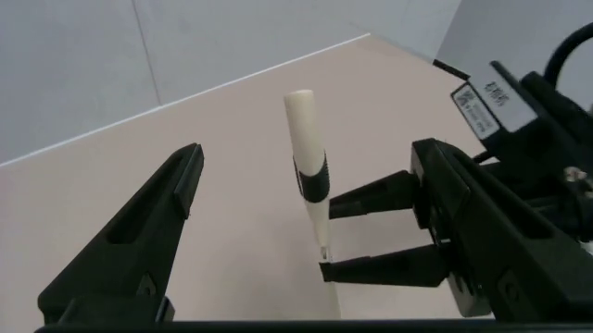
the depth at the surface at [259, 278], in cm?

Approx. 34.5 cm.

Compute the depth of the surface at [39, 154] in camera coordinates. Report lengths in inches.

Approx. 16.5 in.

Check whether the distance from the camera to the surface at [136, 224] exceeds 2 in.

Yes.

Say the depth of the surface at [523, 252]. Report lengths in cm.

Approx. 7.8 cm.

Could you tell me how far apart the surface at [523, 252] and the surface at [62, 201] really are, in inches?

Approx. 18.4 in.

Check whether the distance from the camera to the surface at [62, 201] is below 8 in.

No.

